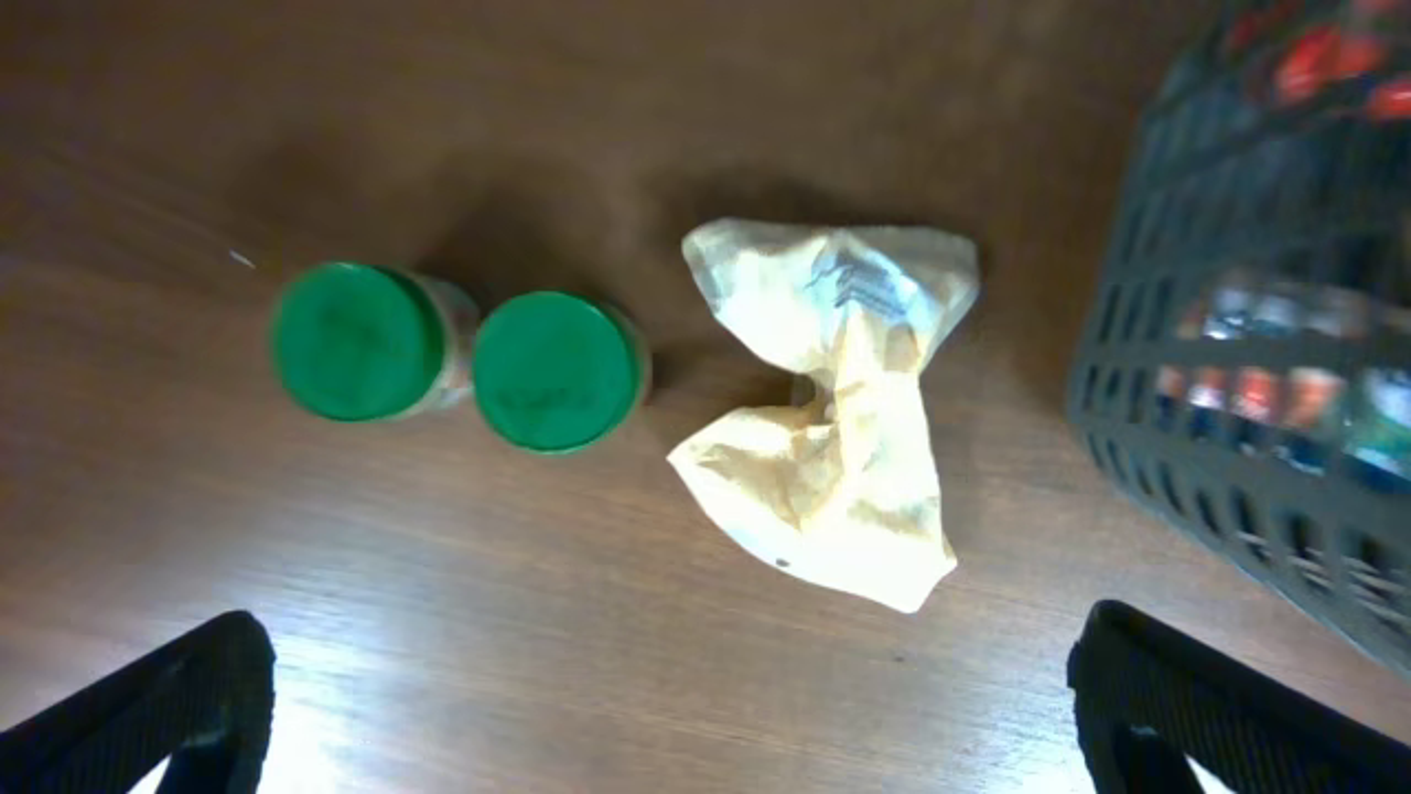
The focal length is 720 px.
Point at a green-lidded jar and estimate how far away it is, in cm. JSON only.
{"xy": [561, 362], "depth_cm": 28.9}
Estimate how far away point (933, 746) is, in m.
0.380
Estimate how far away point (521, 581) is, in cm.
38.5
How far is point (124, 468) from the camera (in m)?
0.392
